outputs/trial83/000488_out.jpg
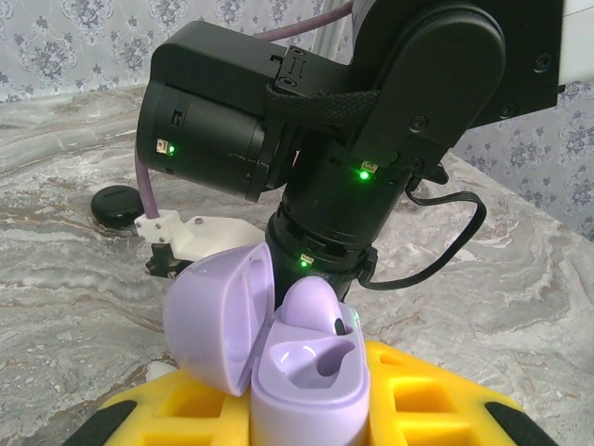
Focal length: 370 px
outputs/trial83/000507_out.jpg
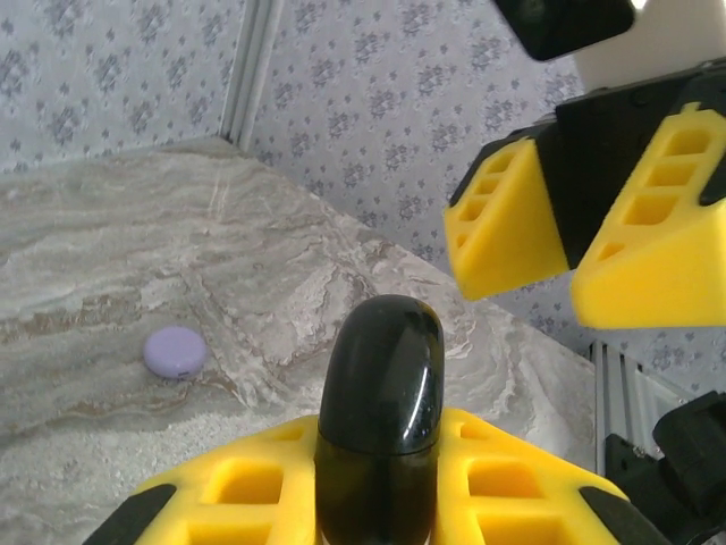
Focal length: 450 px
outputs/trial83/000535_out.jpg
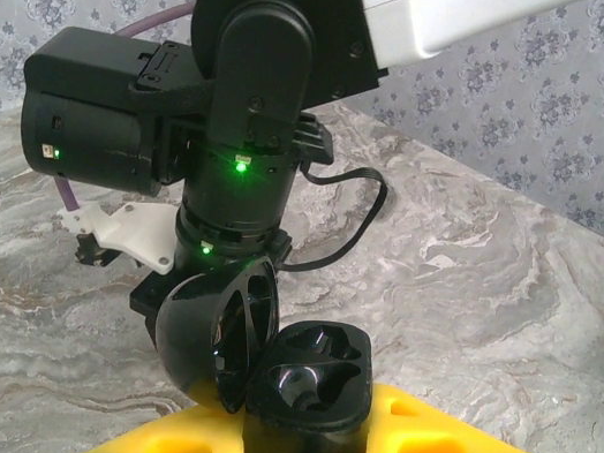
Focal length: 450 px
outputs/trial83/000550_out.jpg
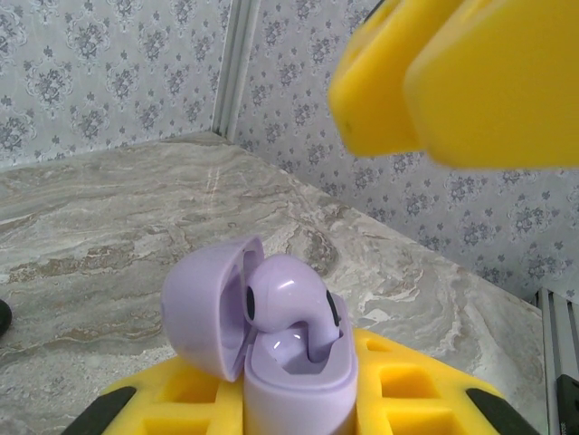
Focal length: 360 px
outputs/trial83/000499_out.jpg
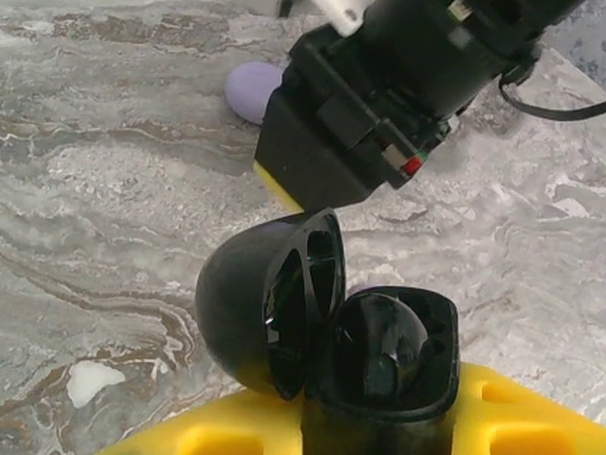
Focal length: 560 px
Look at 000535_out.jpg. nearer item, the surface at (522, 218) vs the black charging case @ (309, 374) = black charging case @ (309, 374)
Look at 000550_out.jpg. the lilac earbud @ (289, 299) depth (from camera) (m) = 0.068
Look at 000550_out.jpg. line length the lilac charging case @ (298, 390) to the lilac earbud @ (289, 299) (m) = 0.017
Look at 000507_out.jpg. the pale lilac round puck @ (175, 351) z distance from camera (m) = 0.370
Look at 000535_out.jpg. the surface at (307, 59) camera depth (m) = 0.163
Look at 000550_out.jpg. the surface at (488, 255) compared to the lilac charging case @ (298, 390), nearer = lilac charging case @ (298, 390)
